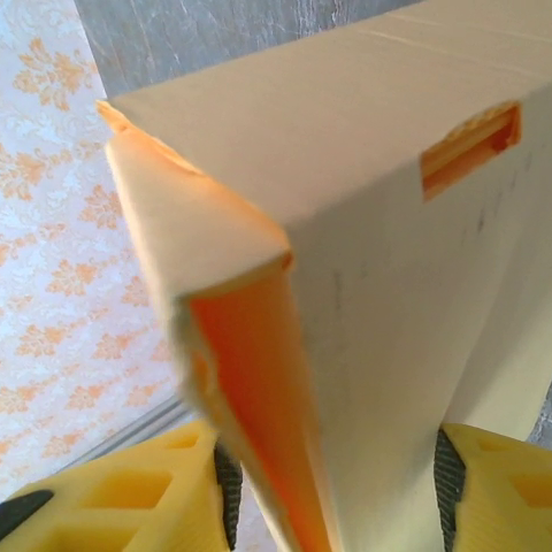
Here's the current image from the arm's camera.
Wrist image vertical direction from the gripper axis for the paper box at [368, 206]: up
depth at the paper box at [368, 206] (inches): 1.9
fingertip-to-paper box at [368, 206] lateral offset (inches): 0.1 right
